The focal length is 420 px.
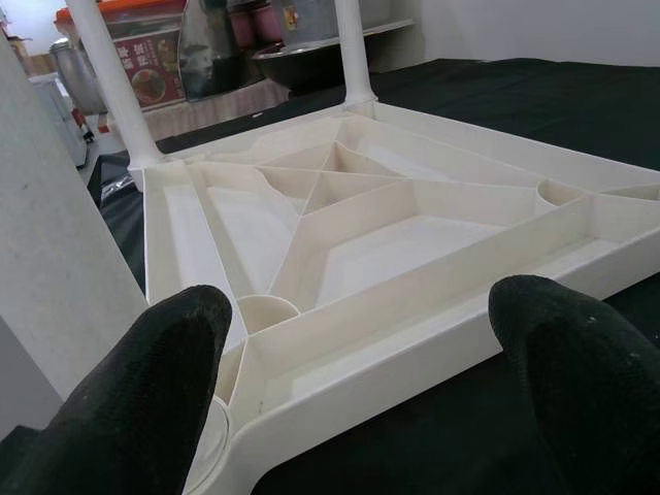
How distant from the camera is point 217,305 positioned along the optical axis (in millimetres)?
93

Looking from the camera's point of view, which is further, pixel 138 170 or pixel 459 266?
pixel 138 170

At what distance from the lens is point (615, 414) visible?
0.064 meters

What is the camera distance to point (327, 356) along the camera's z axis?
19.5 cm

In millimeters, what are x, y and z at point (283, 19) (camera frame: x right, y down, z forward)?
(-121, -553, 1020)

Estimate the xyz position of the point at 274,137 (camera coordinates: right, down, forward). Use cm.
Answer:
(-7.5, -14.1, 54.3)

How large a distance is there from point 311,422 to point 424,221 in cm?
18.8

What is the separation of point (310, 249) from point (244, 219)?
0.324ft

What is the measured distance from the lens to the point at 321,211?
0.291 meters

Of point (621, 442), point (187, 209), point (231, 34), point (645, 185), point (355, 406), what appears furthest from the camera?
point (231, 34)

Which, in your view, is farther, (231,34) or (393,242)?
(231,34)

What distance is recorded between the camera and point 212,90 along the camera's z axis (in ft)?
3.646

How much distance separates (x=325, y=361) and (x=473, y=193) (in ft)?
0.534

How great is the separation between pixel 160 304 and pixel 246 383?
0.094 meters

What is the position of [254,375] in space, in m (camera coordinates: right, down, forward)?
(-0.033, 0.054, 0.176)

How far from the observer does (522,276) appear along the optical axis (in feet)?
0.315

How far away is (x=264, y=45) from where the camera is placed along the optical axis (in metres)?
1.174

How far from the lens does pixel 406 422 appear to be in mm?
171

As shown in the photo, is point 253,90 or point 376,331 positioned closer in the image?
point 376,331

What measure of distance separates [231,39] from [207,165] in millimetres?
785

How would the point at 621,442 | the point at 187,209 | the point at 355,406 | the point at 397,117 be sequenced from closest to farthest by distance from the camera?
1. the point at 621,442
2. the point at 355,406
3. the point at 187,209
4. the point at 397,117

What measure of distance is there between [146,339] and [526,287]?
7.7cm

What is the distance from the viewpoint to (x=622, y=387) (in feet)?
0.208
